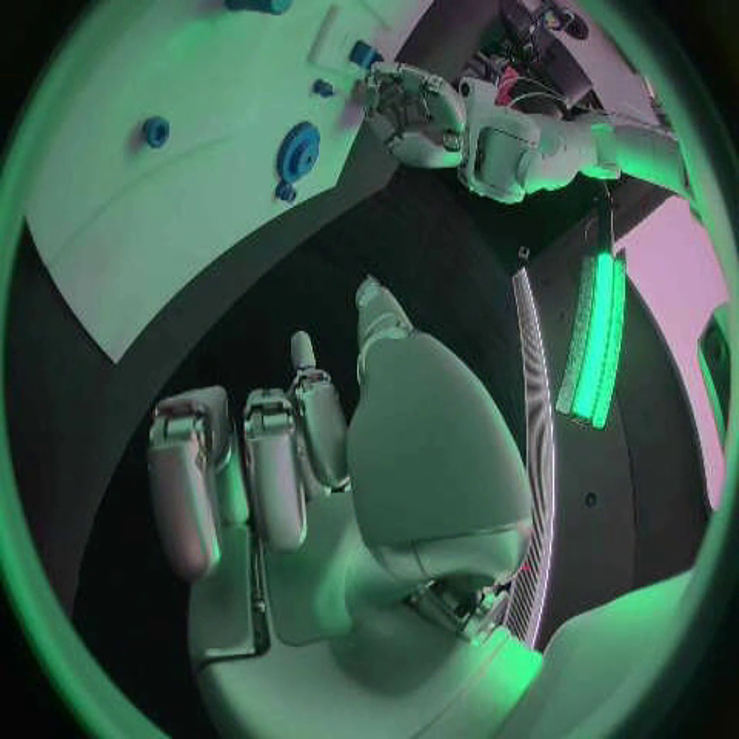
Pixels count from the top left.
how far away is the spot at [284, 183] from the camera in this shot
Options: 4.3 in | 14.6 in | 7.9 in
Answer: 7.9 in
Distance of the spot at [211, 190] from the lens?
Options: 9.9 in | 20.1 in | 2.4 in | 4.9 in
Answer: 4.9 in
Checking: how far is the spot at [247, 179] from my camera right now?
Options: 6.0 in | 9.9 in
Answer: 6.0 in
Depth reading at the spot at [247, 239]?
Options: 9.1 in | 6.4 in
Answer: 9.1 in
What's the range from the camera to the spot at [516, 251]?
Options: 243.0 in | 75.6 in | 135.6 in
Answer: 75.6 in
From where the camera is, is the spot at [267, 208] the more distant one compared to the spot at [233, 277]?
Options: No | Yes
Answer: No
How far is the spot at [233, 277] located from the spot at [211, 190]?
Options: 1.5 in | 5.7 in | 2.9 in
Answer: 5.7 in
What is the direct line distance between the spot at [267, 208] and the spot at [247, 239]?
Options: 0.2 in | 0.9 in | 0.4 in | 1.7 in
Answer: 1.7 in
